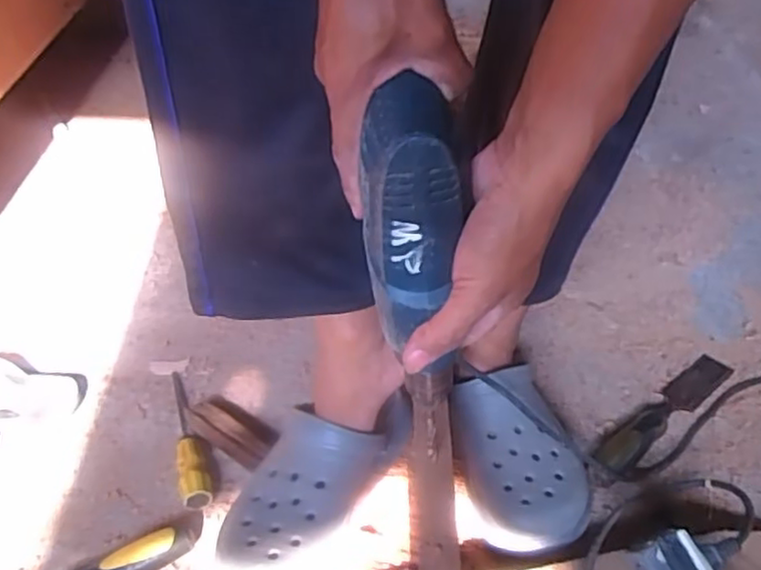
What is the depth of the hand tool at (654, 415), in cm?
71.0
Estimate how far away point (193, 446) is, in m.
0.726
